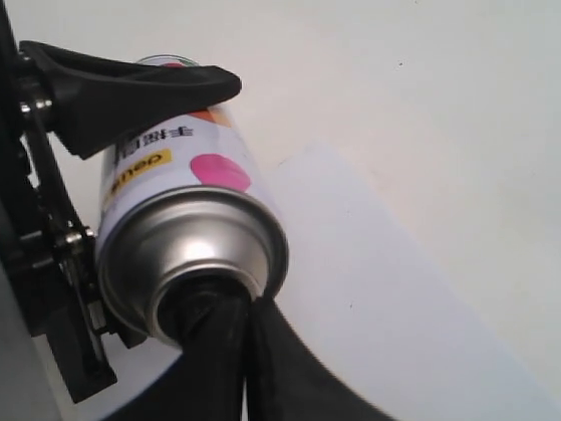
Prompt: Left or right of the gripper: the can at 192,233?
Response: Left

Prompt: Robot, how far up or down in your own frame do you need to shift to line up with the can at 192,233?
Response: Up 22 mm

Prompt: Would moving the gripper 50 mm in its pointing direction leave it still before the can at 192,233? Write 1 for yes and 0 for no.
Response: 0

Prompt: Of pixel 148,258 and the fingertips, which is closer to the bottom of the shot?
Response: The fingertips

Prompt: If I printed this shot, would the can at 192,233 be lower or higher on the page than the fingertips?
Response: Higher

